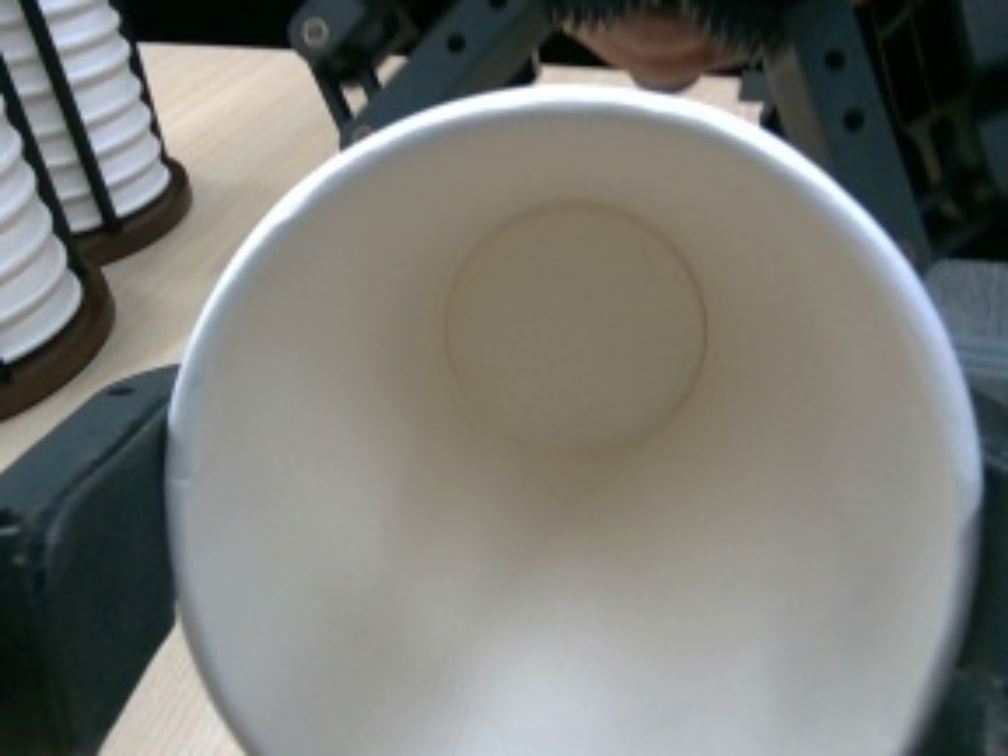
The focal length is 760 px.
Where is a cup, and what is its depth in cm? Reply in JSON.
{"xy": [575, 432], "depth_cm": 14.9}
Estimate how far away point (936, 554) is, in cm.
6.8
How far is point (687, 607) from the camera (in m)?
0.094
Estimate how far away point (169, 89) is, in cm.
50.5
